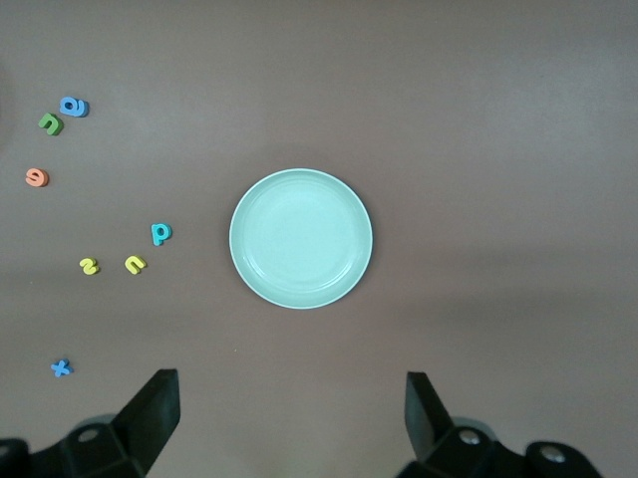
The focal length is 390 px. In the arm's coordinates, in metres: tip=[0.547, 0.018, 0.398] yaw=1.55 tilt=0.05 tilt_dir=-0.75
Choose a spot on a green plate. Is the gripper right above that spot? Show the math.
Green plate: pixel (301, 238)
Going straight down, the gripper lands at: (320, 240)
Error right in the image ≈ -0.027 m
Error up in the image ≈ 0.002 m
Image right, in the arm's axes = (cos(yaw), sin(yaw)) = (cos(1.55), sin(1.55)) = (0.021, 1.000)
Image up, in the arm's axes = (-sin(yaw), cos(yaw)) = (-1.000, 0.021)
Move = error right * image right + error up * image up = -0.027 * (0.021, 1.000) + 0.002 * (-1.000, 0.021) = (-0.003, -0.027) m
Target = tip + move = (0.547, 0.018) + (-0.003, -0.027) = (0.544, -0.009) m
Length of the move = sqrt((-0.003)^2 + (-0.027)^2) = 0.027 m
Lined up (within 0.02 m)? 0.027 >= 0.02, so no
